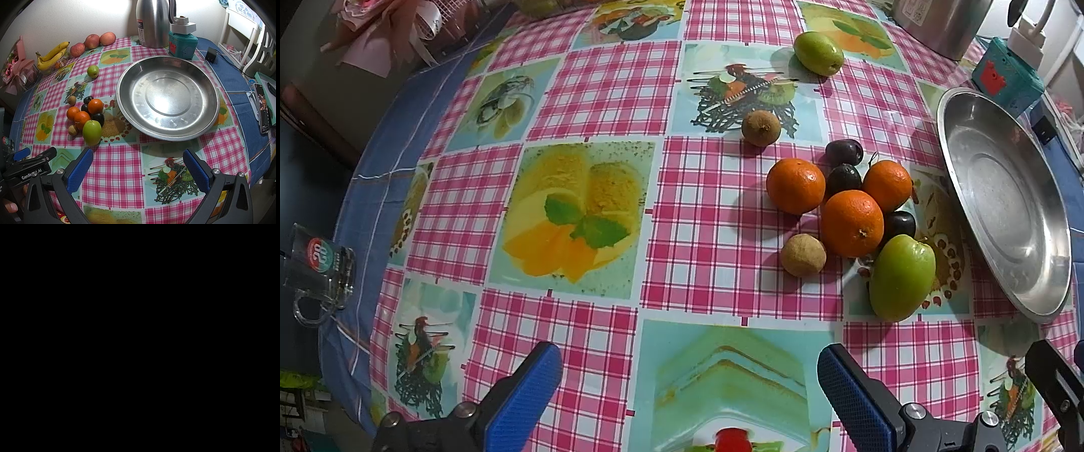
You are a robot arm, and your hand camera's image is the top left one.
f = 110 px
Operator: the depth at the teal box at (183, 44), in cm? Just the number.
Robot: 23.1
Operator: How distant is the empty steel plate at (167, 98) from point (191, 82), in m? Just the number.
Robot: 0.090
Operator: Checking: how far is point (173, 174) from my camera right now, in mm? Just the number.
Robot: 158
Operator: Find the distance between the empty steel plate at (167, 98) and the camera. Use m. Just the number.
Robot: 0.234
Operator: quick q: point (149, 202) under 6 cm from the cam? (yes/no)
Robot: no
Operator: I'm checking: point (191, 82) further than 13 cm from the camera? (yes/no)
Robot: yes
